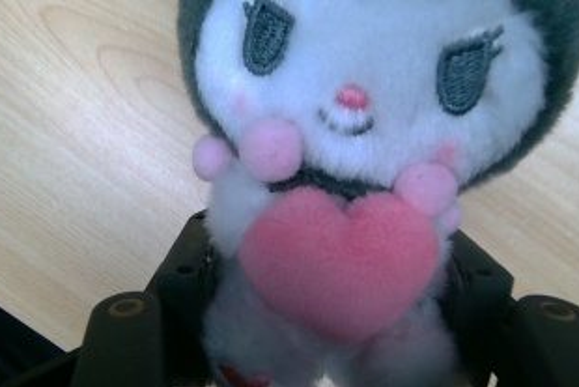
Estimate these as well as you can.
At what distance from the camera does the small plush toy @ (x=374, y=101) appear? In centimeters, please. Approximately 6.7 centimeters
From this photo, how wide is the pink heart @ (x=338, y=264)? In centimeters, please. Approximately 3.1 centimeters
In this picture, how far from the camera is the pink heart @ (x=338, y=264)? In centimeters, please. Approximately 6.8 centimeters
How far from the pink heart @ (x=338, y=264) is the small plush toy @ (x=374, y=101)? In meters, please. Approximately 0.027 meters
